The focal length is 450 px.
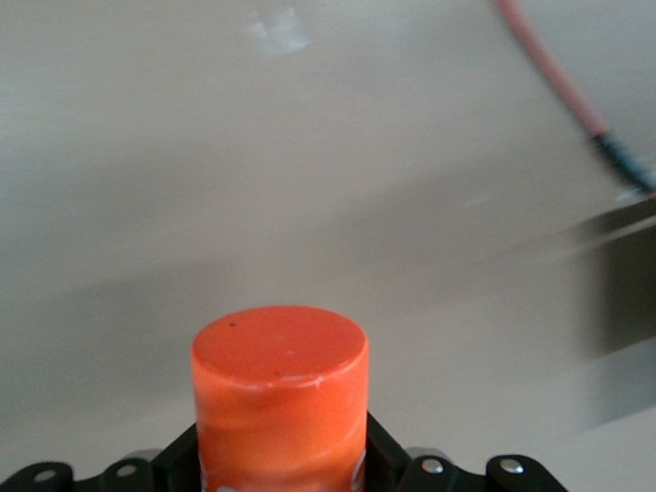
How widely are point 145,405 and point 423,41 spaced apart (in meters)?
0.266

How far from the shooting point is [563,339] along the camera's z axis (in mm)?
324

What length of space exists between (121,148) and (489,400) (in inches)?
11.72

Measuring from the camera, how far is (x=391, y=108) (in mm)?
243

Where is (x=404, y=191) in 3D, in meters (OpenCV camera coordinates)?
(0.045, -0.032, 0.260)

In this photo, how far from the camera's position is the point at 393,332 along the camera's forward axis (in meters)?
0.292

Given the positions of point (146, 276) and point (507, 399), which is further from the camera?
point (507, 399)

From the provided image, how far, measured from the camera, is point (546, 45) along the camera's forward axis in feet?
0.816

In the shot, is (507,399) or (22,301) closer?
(22,301)

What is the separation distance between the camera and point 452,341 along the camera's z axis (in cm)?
30.4

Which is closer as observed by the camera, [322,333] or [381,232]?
[322,333]

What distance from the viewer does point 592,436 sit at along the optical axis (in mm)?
366

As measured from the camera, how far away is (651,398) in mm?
364

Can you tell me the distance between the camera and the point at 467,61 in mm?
243

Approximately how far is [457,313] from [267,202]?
14.7 cm

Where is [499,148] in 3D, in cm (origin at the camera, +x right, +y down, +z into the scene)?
(10.0, -5.7, 26.4)

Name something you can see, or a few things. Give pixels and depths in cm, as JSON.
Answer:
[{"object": "orange cylinder", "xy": [280, 399], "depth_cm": 9.4}]

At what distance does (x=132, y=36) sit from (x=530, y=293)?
0.922 feet
